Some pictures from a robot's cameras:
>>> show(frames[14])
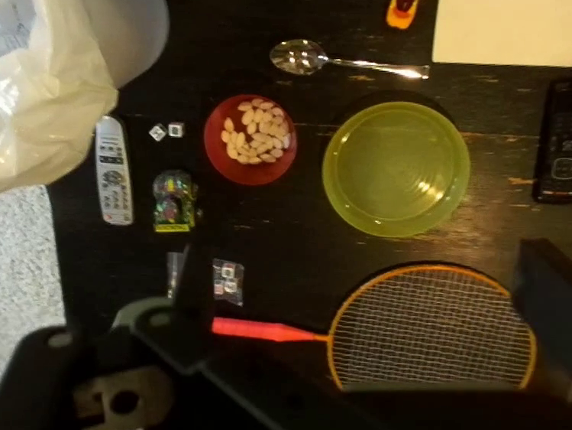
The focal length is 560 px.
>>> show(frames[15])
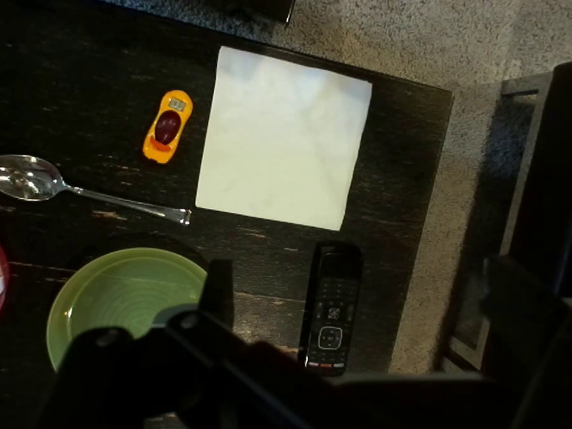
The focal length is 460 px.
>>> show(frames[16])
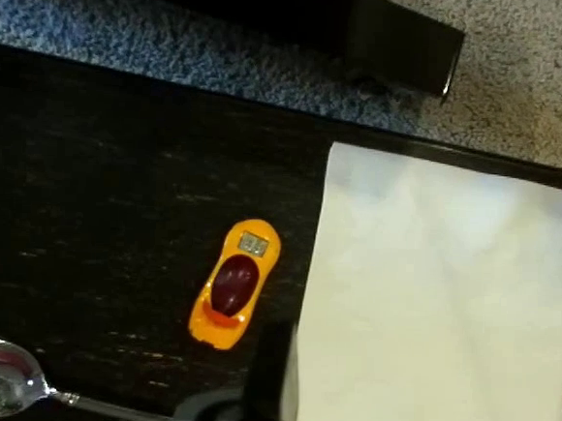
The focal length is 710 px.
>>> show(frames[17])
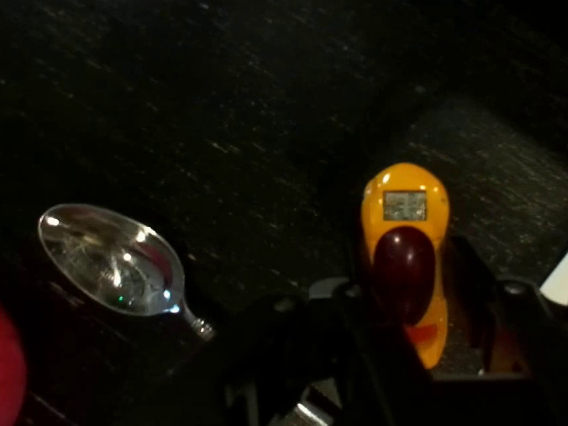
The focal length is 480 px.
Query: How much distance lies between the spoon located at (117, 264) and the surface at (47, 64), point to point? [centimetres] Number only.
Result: 10.5
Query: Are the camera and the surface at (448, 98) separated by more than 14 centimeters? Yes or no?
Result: Yes
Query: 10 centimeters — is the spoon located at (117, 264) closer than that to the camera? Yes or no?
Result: No
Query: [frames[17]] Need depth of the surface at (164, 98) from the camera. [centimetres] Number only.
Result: 22.9
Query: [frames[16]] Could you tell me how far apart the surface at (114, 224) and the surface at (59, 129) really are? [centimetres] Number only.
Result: 6.0
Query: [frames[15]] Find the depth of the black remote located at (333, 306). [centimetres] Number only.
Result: 53.2
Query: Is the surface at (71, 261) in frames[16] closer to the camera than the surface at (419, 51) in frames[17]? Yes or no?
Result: No
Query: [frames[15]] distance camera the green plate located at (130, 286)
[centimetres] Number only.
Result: 49.0
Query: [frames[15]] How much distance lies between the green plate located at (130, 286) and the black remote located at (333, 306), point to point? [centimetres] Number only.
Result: 22.6
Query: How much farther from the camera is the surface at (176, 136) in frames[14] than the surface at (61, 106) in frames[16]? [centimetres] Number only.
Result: 36.9
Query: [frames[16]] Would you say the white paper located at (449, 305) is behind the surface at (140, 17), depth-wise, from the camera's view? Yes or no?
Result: No
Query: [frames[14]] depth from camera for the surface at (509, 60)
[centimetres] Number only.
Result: 68.0
